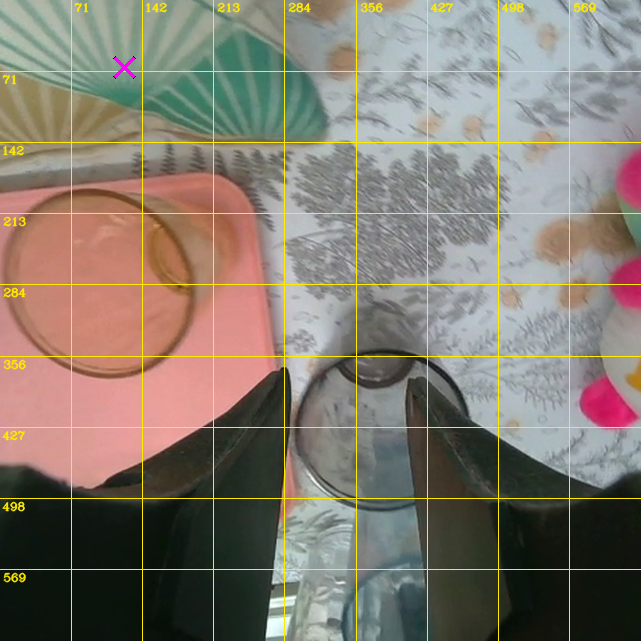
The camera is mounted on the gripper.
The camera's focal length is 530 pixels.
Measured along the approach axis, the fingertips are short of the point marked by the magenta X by 15.9 centimetres.
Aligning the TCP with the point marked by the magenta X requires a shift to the left.
